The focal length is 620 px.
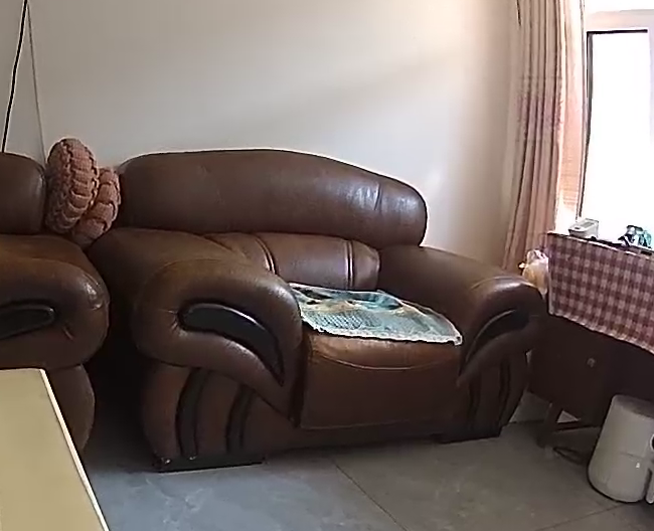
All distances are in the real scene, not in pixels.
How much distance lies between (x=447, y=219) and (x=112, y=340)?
1.92m

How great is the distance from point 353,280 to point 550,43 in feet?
5.87

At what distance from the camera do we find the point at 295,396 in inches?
67.96

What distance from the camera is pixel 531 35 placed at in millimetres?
3076

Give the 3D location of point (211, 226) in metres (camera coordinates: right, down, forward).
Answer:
(-0.404, -0.140, 2.178)

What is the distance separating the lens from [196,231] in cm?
215.0

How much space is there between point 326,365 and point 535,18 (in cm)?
243.0

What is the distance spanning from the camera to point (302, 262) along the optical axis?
2.27 metres

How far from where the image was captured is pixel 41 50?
6.654 ft

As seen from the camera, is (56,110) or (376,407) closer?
(376,407)

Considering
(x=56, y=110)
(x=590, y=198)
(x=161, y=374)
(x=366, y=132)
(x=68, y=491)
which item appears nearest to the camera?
(x=68, y=491)

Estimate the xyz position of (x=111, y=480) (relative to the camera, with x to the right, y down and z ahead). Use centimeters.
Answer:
(-56.3, 56.7, 149.3)

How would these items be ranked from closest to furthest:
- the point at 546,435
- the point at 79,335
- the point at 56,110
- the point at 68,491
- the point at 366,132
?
the point at 68,491 → the point at 79,335 → the point at 56,110 → the point at 546,435 → the point at 366,132

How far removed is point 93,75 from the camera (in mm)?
2141

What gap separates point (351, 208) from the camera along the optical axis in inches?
97.74

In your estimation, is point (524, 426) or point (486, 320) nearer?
point (486, 320)

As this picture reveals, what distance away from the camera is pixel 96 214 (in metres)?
1.97

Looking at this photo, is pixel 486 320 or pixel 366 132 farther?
pixel 366 132

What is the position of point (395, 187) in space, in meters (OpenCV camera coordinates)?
(0.305, -0.339, 2.663)

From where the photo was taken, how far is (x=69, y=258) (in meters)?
1.48

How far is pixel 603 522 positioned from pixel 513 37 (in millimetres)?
2488

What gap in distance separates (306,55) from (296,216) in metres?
0.75

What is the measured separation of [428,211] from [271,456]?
5.218 ft
